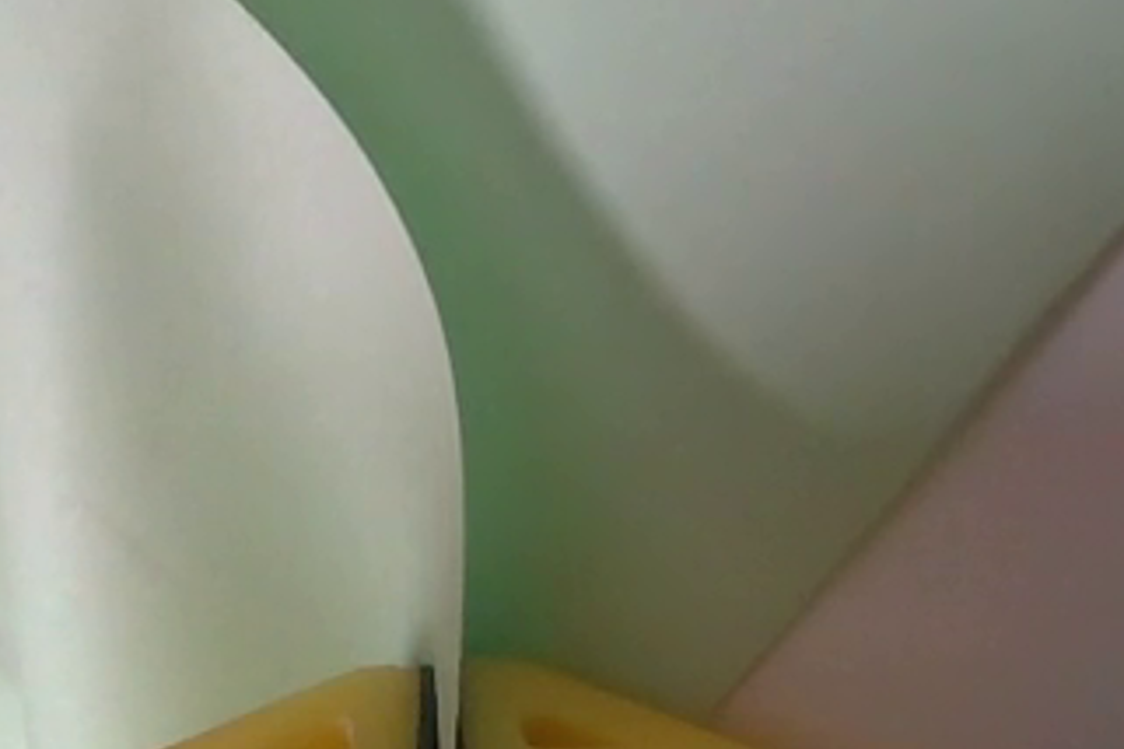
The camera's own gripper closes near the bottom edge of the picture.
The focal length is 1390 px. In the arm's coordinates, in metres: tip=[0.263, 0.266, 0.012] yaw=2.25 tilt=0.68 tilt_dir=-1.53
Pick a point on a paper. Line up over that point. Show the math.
Paper: pixel (239, 246)
Where the gripper would land: (461, 722)
Gap right in the image ~ -0.017 m
Gap up in the image ~ 0.032 m
Image right, in the arm's axes = (cos(yaw), sin(yaw)) = (cos(2.25), sin(2.25)) = (-0.628, 0.778)
Image up, in the arm's axes = (-sin(yaw), cos(yaw)) = (-0.778, -0.628)
Move = gap right * image right + gap up * image up = -0.017 * (-0.628, 0.778) + 0.032 * (-0.778, -0.628) = (-0.014, -0.033) m
Goal = tip + move = (0.263, 0.266) + (-0.014, -0.033) = (0.249, 0.233) m
Length of the move = sqrt((-0.014)**2 + (-0.033)**2) = 0.036 m
Lined up already (within 0.02 m)? 0.036 >= 0.02, so no
